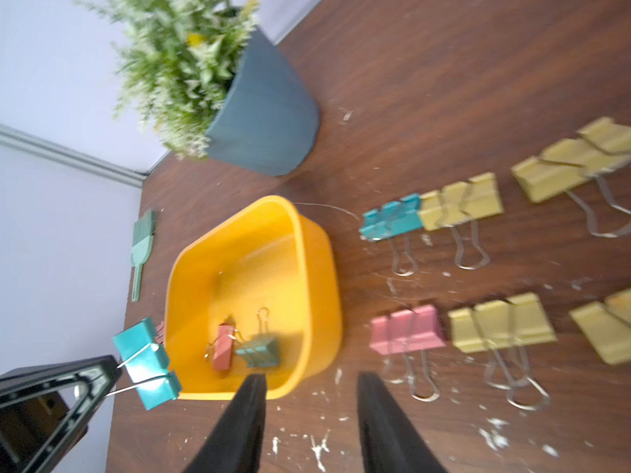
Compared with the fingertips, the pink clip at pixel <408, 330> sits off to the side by 8.0cm right.
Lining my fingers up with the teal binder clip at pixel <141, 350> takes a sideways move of 10.5cm left.
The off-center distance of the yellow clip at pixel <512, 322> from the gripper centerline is 13.0cm right.
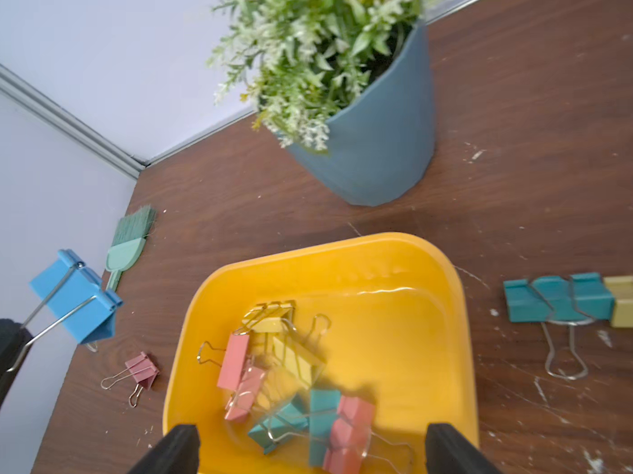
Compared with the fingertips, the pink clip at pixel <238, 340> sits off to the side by 6.5cm left.
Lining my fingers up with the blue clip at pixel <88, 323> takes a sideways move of 11.5cm left.
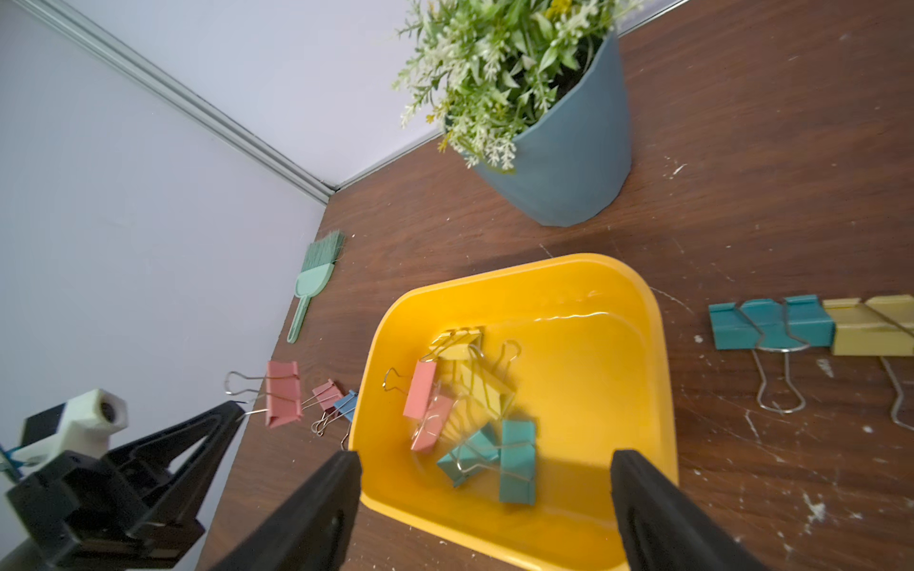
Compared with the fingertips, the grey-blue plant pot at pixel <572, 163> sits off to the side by 6.8cm right.
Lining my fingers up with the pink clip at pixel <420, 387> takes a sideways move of 5.2cm left.
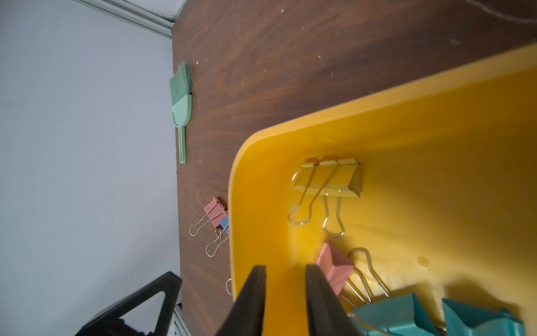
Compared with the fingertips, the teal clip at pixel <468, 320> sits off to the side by 9.2cm right.
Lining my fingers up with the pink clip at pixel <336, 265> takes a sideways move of 4.2cm right.
